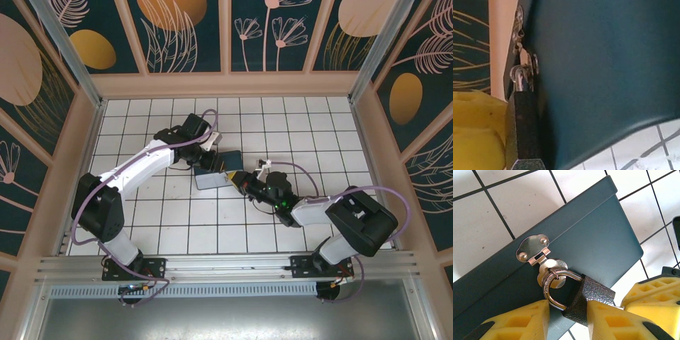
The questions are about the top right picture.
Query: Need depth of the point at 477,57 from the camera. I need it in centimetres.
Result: 73.0 cm.
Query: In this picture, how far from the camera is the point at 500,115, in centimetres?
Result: 14.7 cm.
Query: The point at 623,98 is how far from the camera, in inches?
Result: 2.4 in.
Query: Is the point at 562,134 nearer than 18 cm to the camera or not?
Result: Yes.
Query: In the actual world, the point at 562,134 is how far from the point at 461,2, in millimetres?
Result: 726 mm.
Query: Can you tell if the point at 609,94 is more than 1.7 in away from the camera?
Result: Yes.
